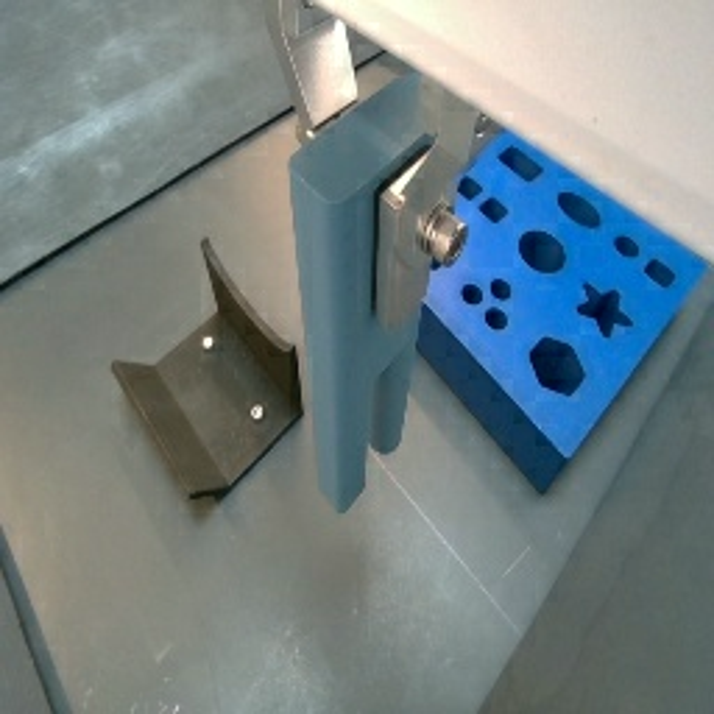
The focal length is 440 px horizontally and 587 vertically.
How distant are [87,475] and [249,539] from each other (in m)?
0.143

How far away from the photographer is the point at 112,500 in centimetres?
34.4

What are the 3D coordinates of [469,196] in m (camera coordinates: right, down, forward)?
(0.126, -0.126, 0.453)

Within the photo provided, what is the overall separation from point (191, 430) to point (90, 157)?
0.280m

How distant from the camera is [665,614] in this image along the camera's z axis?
254 mm

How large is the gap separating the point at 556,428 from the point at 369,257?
25.0cm

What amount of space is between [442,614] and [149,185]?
453mm

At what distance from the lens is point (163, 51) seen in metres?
0.499

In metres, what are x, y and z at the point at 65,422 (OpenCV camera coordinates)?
(-0.246, 0.043, 0.374)

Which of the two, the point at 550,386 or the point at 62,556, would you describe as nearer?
the point at 62,556

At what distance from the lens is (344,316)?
0.434ft

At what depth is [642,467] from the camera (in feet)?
1.118

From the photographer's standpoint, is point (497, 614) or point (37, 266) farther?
point (37, 266)

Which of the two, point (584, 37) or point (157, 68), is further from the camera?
point (157, 68)

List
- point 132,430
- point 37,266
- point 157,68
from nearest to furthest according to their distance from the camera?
point 132,430 → point 37,266 → point 157,68

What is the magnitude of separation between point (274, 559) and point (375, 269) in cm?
24.4

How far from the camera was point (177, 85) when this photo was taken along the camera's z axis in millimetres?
508

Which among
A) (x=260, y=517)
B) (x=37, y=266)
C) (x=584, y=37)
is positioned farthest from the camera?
(x=37, y=266)

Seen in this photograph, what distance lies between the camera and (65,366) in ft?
1.310

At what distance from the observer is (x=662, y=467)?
13.00 inches

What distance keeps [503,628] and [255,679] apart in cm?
17.4

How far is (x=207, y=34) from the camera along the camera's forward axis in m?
0.523

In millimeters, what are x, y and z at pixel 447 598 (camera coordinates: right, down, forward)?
(72, 131, 314)
